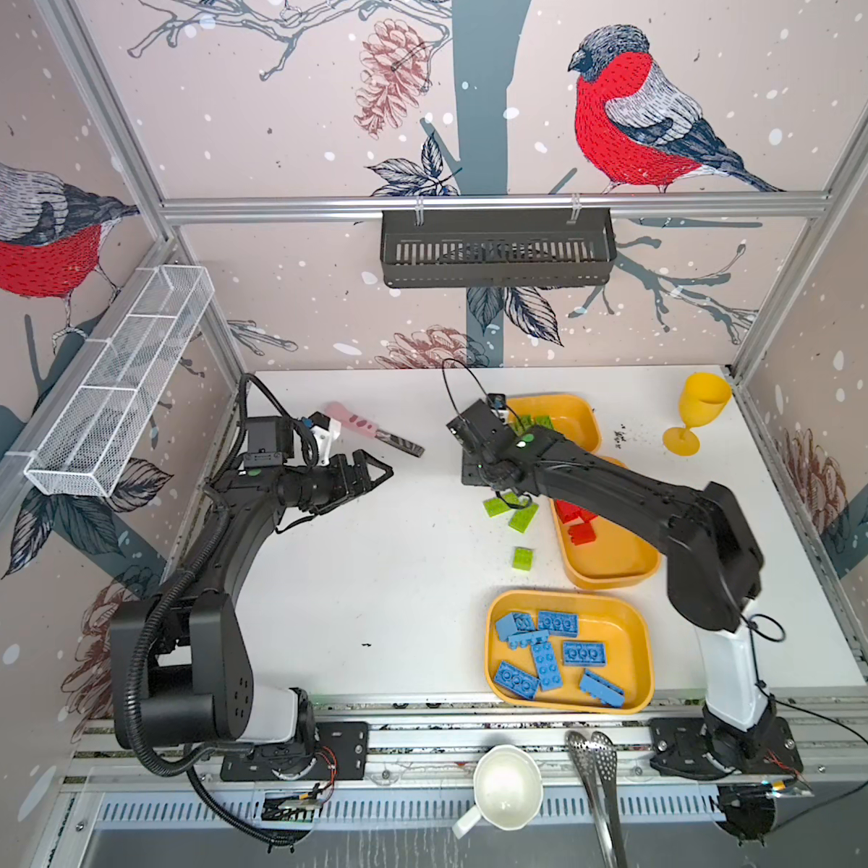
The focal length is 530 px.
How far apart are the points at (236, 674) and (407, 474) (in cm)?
64.8
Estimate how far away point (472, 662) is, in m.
0.829
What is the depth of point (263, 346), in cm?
123.4
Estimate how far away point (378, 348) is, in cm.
124.8
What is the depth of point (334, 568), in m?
0.933
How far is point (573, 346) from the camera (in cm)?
125.3
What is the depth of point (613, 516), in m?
0.594
